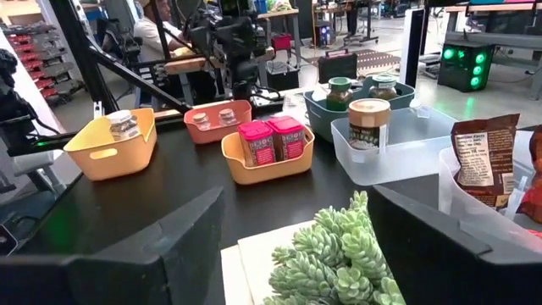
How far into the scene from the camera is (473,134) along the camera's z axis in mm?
314

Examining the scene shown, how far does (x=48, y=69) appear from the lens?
15.439 feet

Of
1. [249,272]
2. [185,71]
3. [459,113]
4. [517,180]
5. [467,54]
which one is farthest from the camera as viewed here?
[467,54]

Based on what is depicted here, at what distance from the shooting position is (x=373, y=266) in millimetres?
137

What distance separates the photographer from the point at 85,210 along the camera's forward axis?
45.9 cm

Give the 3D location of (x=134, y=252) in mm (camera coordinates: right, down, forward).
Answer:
(-30, 22, 59)

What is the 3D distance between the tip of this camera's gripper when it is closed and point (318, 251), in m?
0.07

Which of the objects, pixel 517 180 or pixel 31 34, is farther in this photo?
pixel 31 34

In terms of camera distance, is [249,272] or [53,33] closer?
[249,272]

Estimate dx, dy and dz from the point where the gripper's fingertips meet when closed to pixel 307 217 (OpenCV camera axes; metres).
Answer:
(0.039, 0.070, 0.271)

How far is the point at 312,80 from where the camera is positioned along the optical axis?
3489 millimetres

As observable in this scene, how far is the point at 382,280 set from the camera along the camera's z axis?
136 millimetres

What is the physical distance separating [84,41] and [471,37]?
379.3 cm

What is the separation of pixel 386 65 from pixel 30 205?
4161mm

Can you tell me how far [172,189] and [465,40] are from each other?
383.1 centimetres

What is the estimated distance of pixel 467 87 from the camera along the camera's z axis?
3066 millimetres

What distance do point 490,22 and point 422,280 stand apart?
158.96 inches

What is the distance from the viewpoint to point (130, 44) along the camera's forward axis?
2033 millimetres

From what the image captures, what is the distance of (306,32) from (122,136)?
479.2cm

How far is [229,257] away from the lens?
1.075 feet

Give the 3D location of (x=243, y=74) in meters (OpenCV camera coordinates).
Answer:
(-0.074, -0.203, 0.719)

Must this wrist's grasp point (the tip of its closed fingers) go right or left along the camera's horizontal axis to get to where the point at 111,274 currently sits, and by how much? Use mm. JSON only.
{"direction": "left", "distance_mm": 36}

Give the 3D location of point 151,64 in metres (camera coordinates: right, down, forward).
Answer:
(-0.926, -0.675, 2.108)

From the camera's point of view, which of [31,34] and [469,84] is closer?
[469,84]

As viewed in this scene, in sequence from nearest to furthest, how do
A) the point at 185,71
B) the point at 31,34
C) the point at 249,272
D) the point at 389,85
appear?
1. the point at 249,272
2. the point at 389,85
3. the point at 185,71
4. the point at 31,34

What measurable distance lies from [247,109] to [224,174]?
22.9cm

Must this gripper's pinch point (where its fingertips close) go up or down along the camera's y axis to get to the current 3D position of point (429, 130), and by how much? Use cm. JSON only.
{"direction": "up", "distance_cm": 5.8}
